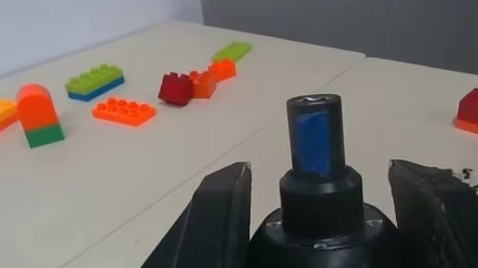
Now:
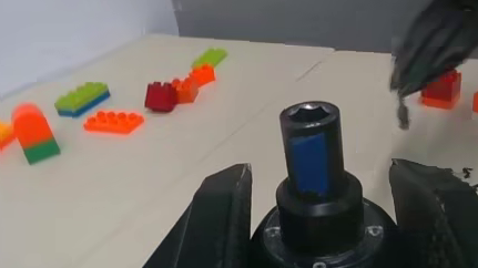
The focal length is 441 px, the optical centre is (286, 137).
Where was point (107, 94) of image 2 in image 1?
[121, 80]
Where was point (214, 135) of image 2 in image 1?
[229, 137]
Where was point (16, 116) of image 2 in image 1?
[20, 96]
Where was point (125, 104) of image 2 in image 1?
[138, 93]
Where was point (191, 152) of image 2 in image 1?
[202, 154]
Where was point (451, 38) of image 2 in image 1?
moved
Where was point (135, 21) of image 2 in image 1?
[159, 5]
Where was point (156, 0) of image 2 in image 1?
out of view
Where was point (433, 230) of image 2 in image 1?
on the gripper
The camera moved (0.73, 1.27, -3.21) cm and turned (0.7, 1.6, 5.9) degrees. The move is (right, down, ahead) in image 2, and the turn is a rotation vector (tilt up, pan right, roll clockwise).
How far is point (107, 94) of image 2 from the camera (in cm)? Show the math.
In image 1: (121, 80)
Lens distortion: small
Corrected for the turn = (121, 80) rotated by (-0.7, -1.6, -5.9) degrees = (102, 103)
Parallax in y = 103 - 94 = 9 px, too small to triangulate
Depth by eye ≈ 53.5 cm
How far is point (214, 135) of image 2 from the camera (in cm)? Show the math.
In image 1: (229, 137)
Lens distortion: small
Corrected for the turn = (229, 137) rotated by (-0.7, -1.6, -5.9) degrees = (217, 149)
Parallax in y = 149 - 135 = 14 px
Pixels from centre = 149 - 137 = 12 px
Depth = (focal length · move down - pixels from centre · move ahead) / parallax = (441 · 1.27 - 12 · (-3.21)) / 14 = (560.07 - (-38.52)) / 14 = 598.59 / 14 = 42.8 cm
